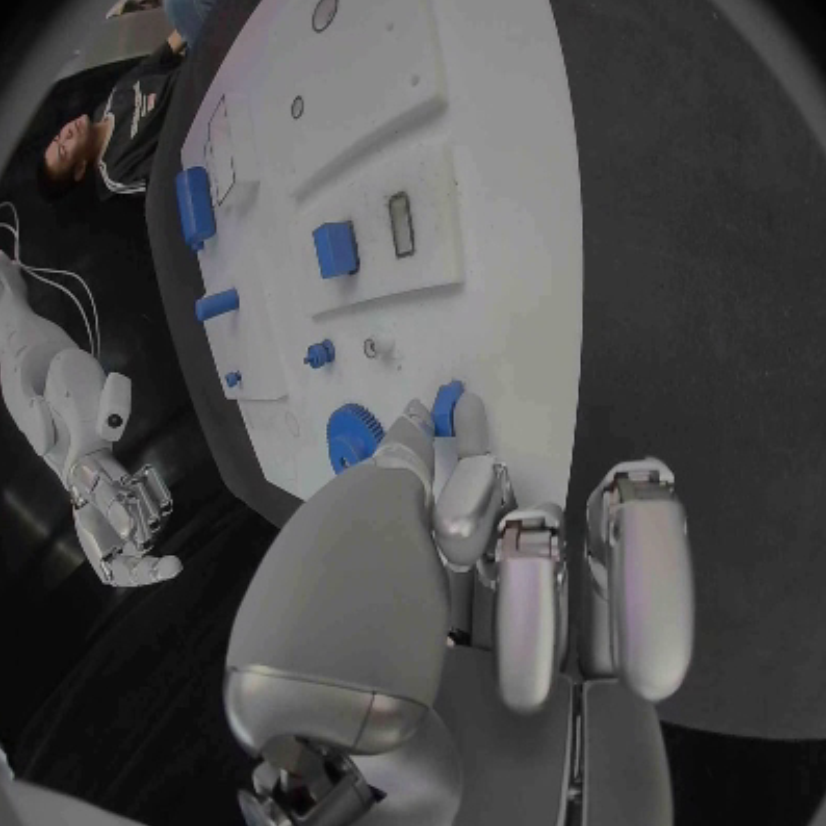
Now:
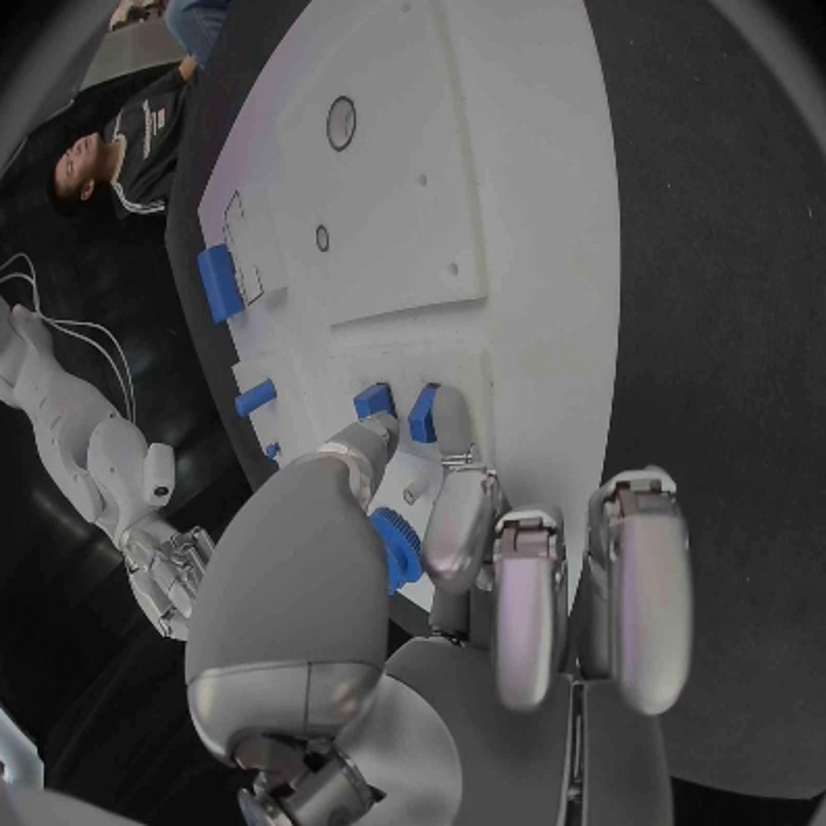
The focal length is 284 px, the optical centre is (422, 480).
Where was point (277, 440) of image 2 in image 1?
[239, 366]
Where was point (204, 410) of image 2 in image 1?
[177, 397]
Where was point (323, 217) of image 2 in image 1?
[300, 89]
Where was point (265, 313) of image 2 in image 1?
[235, 222]
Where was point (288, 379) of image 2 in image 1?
[253, 287]
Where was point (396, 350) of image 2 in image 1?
[359, 180]
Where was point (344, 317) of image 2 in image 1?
[310, 174]
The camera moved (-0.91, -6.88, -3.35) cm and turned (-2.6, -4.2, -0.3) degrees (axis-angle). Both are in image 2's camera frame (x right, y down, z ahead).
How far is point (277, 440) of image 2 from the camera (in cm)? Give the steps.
In image 1: (239, 366)
Lens distortion: too large to triangulate
Estimated depth ≈ 29.2 cm
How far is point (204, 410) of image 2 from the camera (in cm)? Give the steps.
In image 1: (177, 397)
Lens distortion: too large to triangulate
Estimated depth ≈ 82.9 cm
